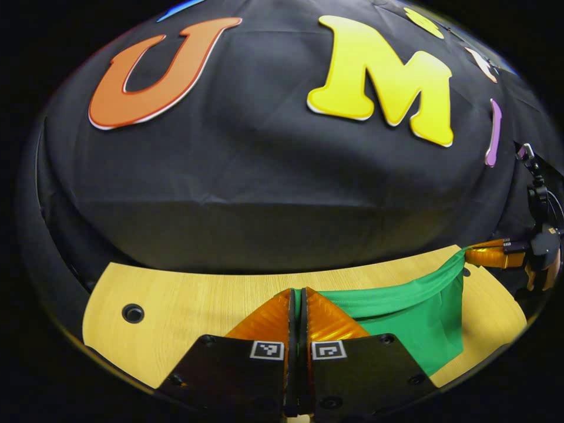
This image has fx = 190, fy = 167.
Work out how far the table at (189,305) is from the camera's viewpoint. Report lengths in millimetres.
About 260 mm from the camera.
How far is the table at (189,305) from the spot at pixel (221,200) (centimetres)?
roughly 21.3 cm
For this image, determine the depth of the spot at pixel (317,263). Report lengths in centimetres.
Its depth is about 36.0 cm.
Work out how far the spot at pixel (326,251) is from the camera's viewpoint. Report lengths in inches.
The camera is 13.6 in from the spot at pixel (326,251).
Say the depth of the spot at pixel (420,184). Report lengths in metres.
The spot at pixel (420,184) sits about 0.299 m away.
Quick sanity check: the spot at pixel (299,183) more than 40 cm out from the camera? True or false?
False.
